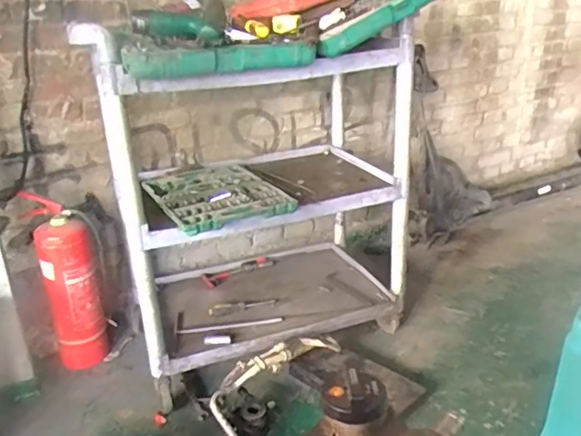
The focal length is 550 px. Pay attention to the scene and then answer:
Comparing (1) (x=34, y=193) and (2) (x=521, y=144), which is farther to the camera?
(2) (x=521, y=144)

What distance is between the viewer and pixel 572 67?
236.1cm

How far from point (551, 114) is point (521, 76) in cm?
29.5

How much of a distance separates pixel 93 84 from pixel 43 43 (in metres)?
0.143

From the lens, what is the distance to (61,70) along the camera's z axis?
1363mm

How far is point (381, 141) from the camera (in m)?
1.982

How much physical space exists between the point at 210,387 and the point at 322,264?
1.657 feet

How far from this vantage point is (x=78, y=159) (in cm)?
144.7

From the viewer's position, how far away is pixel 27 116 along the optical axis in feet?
4.431

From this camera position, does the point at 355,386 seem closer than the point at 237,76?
Yes

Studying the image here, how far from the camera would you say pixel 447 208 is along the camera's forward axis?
1.883 meters

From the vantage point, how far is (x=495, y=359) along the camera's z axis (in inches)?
55.56

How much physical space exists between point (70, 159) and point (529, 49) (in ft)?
5.842

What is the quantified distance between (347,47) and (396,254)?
0.575 meters

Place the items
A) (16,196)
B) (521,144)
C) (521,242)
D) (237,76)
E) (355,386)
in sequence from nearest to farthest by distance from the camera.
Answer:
1. (355,386)
2. (237,76)
3. (16,196)
4. (521,242)
5. (521,144)

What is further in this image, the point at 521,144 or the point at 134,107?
the point at 521,144

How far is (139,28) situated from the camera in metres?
1.112

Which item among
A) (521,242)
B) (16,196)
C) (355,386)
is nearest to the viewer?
(355,386)

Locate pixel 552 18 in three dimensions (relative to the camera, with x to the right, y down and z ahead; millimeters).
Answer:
(1042, -791, 2181)

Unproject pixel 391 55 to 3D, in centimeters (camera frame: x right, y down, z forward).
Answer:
(22.4, -36.1, 121.6)

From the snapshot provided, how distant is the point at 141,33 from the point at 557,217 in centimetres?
168.2

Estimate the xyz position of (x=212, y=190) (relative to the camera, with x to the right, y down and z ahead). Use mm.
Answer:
(-187, -66, 1312)

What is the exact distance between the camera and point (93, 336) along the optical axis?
1.468 m
